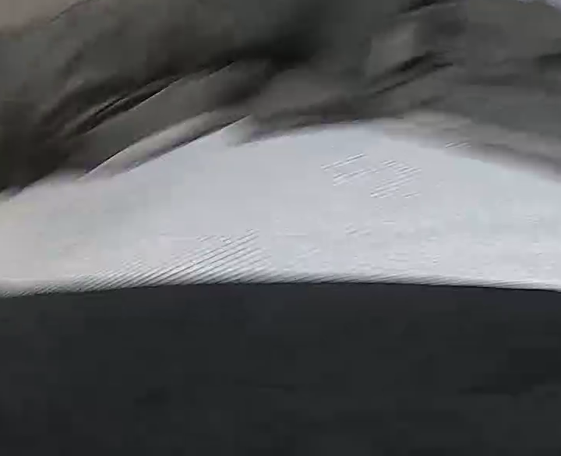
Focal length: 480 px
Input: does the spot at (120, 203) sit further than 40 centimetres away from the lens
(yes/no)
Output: Yes.
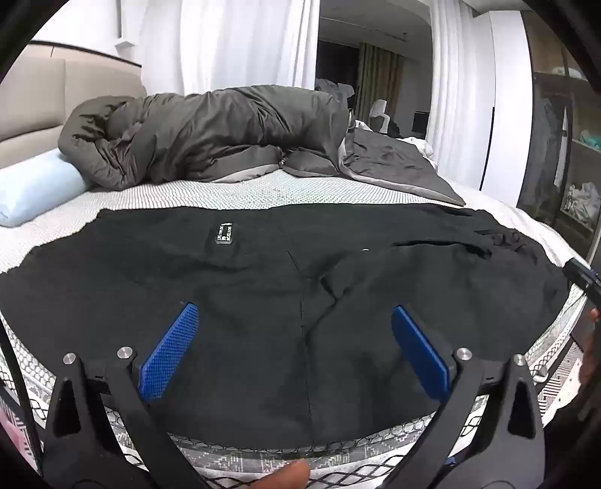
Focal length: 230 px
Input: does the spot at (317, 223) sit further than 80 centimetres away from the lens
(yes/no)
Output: No.
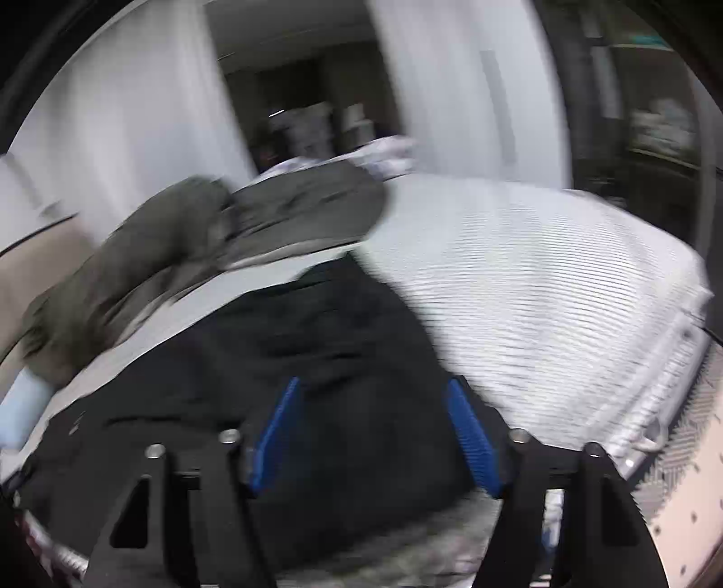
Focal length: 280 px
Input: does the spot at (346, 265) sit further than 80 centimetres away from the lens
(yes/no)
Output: No.
